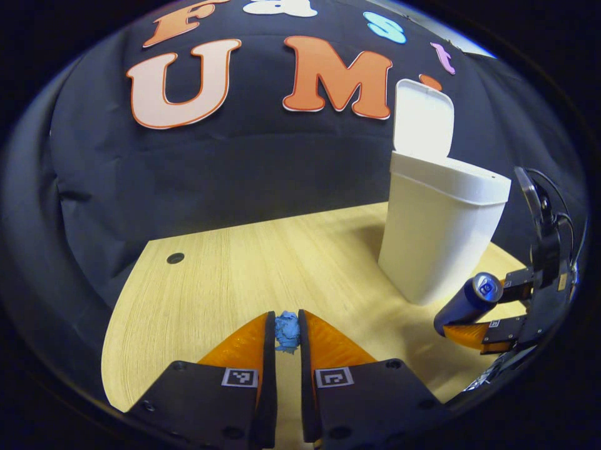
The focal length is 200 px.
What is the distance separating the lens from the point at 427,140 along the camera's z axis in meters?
0.351

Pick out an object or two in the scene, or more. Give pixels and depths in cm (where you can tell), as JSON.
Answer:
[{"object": "wooden desk", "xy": [235, 275], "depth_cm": 43.7}, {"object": "blue crumpled paper", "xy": [287, 331]}, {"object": "blue pop can", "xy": [467, 303]}, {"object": "white garbage bin", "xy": [437, 234], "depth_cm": 26.9}]

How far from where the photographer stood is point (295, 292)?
1.292 feet

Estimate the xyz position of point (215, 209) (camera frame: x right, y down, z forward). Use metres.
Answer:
(-0.252, -0.055, 0.559)

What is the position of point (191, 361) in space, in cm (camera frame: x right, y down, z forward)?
(-17.9, 26.5, 22.6)

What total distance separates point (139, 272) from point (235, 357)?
1.706 feet

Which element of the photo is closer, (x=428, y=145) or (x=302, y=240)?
(x=428, y=145)

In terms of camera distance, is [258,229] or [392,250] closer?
[392,250]

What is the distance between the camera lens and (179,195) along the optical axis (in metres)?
0.486

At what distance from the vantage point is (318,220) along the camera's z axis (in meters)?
0.669

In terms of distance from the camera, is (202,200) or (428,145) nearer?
(428,145)

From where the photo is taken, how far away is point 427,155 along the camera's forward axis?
1.224 feet

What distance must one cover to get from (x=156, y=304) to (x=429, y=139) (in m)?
0.743

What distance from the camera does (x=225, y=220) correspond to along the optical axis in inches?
23.40

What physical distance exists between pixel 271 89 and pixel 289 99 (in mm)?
59

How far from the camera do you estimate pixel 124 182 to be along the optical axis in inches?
14.57

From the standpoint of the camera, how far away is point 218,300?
1.189 ft

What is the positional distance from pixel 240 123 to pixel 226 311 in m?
0.495
